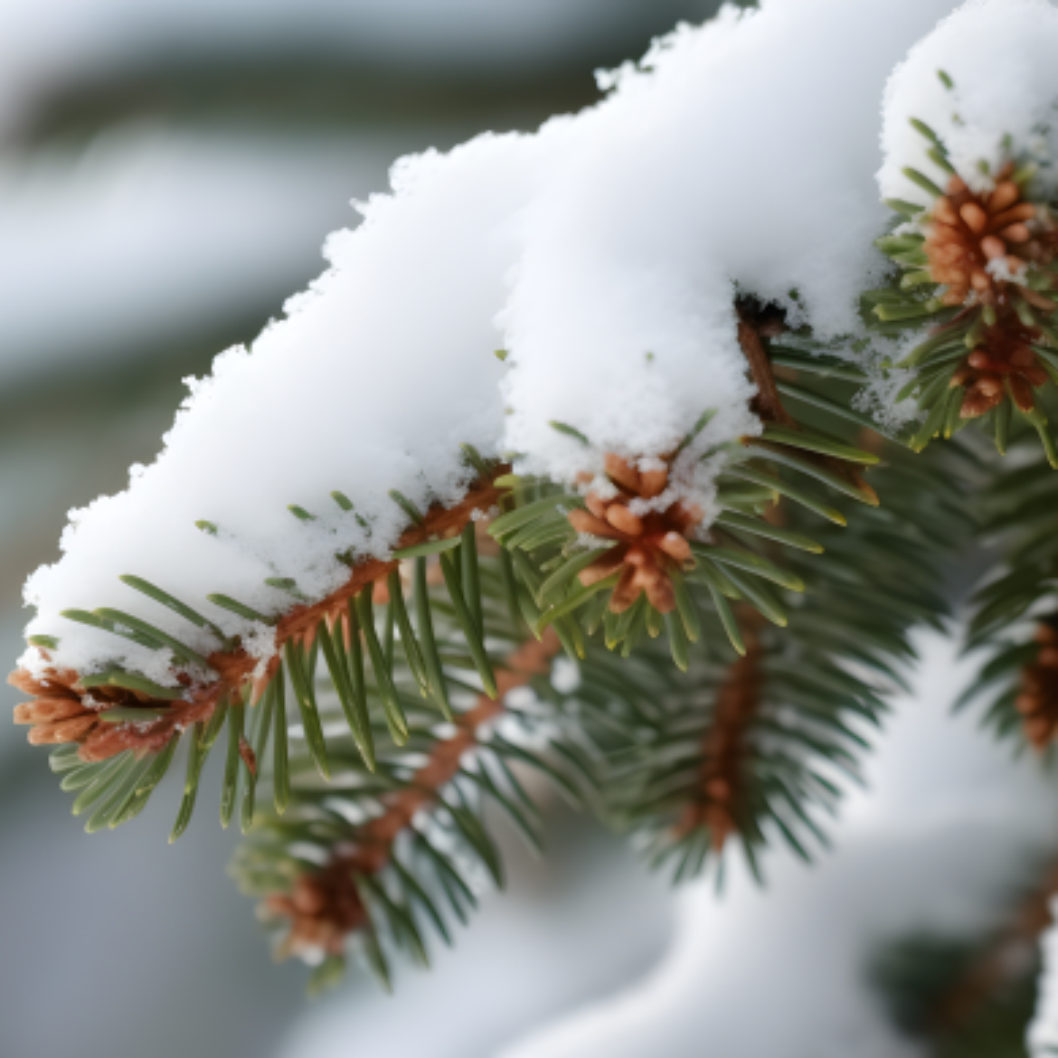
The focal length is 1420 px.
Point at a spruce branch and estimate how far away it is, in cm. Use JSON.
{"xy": [375, 842], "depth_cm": 22.4}
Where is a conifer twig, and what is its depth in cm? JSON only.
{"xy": [397, 815], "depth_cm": 22.3}
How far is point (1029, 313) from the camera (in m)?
0.144
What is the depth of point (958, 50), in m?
0.144
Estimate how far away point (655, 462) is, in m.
0.141
